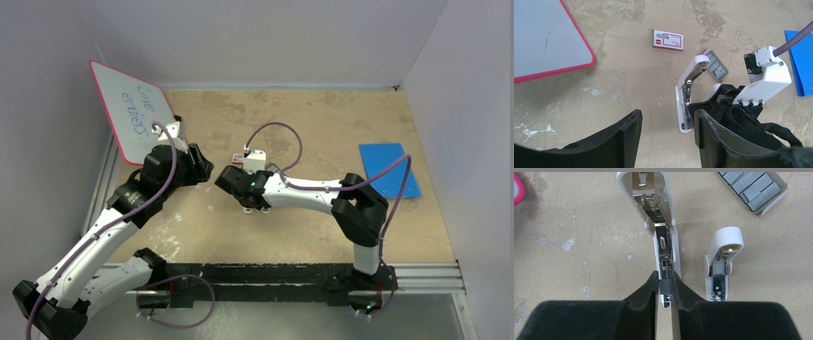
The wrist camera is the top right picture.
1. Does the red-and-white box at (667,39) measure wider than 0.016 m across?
Yes
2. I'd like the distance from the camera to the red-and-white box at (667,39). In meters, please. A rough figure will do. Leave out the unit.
0.38
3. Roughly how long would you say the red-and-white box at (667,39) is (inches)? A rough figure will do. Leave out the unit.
3
